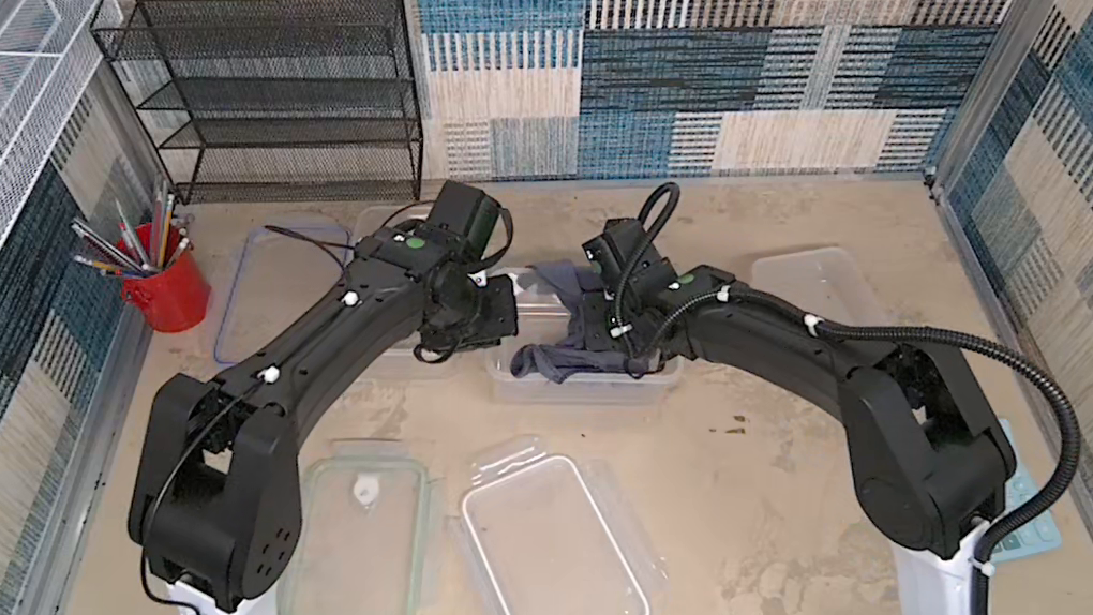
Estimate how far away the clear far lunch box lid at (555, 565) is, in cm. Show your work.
Real size ≈ 22.3 cm
Opposite edges: (458, 524), (652, 606)
Size in pixels = sqrt((652 - 458)^2 + (606 - 524)^2) = 211 px
Focal length ≈ 810 px
Distance from the camera = focal length * real size / size in pixels = 810 * 22.3 / 211 = 85.6 cm
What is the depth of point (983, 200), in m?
1.169
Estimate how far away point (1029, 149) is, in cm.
106.6
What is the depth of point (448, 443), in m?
0.954
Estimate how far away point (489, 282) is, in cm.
83.7
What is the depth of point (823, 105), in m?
1.175
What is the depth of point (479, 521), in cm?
90.2
